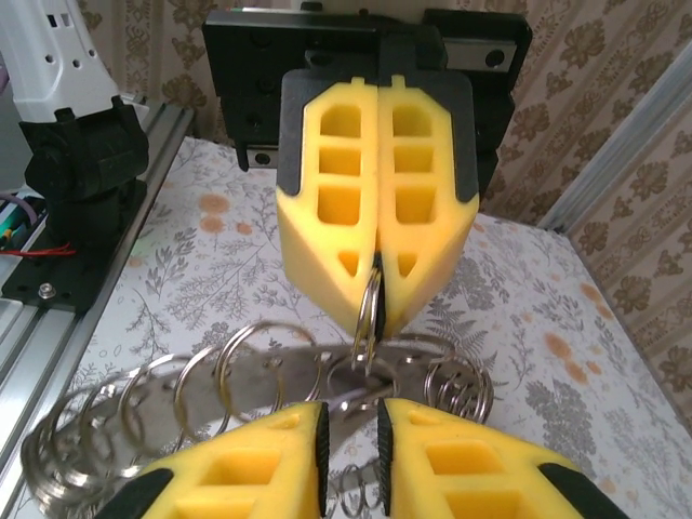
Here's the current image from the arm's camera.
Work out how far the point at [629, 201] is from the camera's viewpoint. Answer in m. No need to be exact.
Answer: 0.74 meters
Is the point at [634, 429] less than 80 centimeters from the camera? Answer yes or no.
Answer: yes
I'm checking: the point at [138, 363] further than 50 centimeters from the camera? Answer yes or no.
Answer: no
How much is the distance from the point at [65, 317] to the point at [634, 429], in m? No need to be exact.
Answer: 0.64 meters
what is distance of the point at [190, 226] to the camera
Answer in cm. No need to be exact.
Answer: 50 centimeters
